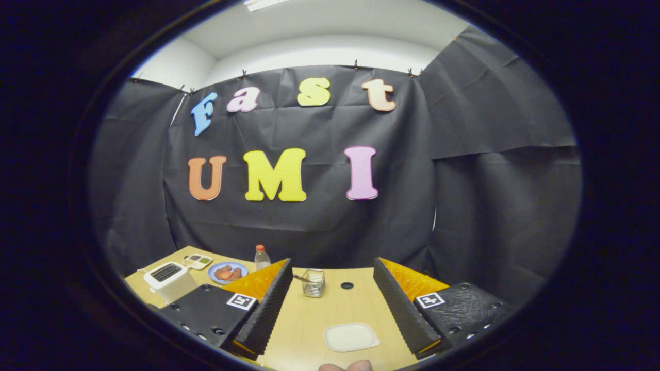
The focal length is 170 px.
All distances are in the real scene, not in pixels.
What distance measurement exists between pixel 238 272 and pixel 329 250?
522mm

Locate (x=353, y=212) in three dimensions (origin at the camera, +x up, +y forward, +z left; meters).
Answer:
(-0.142, 0.863, -0.098)

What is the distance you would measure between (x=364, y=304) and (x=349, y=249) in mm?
439

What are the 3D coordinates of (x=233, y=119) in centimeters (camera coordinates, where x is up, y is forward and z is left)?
(51.4, 82.7, 65.3)

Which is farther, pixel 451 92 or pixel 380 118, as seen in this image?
pixel 380 118

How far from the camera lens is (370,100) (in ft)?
2.671

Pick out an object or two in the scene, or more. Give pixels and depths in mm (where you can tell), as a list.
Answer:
- blue plate (227, 271): 583 mm
- orange cap (260, 248): 530 mm
- small wire holder (317, 284)
- wooden table (310, 319)
- small white divided tray (198, 261)
- white toaster (167, 278)

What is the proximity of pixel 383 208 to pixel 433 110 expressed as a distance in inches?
28.68

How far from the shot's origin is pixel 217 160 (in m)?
0.845

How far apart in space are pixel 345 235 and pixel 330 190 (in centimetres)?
29.6

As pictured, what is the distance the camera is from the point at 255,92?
813 millimetres

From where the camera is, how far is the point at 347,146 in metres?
0.849

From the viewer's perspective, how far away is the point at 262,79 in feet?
2.612

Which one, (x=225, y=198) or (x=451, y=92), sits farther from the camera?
(x=225, y=198)

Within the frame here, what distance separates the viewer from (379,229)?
879 mm

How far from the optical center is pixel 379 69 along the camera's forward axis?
0.798m

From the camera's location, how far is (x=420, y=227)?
0.822m

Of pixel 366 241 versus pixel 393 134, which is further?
pixel 366 241
